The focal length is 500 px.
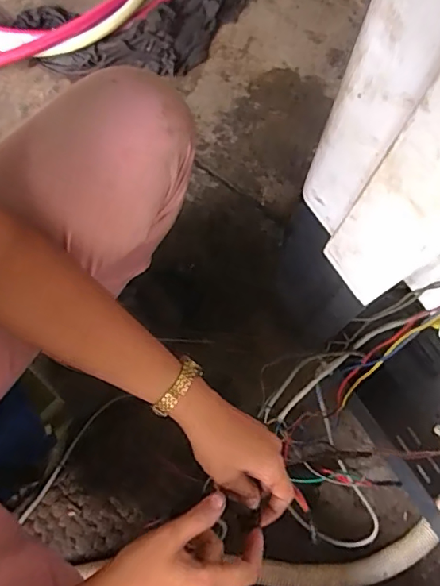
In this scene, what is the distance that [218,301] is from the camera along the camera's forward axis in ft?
2.639

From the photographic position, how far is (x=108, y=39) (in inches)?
34.18

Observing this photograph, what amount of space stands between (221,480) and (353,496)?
1.211 ft

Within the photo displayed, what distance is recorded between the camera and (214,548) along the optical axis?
0.455 metres

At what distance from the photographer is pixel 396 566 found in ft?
2.287

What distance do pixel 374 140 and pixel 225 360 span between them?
498mm

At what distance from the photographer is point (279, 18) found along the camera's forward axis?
947 mm

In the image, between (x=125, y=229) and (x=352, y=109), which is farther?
(x=125, y=229)

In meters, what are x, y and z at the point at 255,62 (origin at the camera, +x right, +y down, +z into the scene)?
(0.065, -0.436, 0.924)

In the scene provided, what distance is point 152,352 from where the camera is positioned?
0.436 meters

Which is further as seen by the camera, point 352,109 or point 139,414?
point 139,414

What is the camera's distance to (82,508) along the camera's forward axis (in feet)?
2.306

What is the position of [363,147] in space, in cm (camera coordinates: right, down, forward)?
(10.0, -10.3, 35.0)

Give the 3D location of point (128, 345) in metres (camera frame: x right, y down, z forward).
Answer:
(-0.079, 0.043, 0.426)

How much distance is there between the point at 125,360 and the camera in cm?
42.7

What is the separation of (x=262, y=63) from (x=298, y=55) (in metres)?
0.068

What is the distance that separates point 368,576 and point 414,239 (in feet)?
1.801

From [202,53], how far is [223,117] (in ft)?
0.453

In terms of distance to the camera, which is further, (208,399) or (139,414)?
(139,414)

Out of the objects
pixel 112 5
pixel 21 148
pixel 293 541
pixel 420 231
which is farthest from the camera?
pixel 112 5

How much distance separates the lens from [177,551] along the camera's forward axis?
1.346 feet

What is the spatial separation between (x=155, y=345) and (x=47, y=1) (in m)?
0.793

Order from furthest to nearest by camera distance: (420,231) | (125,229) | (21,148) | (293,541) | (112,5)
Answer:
(112,5) > (293,541) > (125,229) > (21,148) > (420,231)
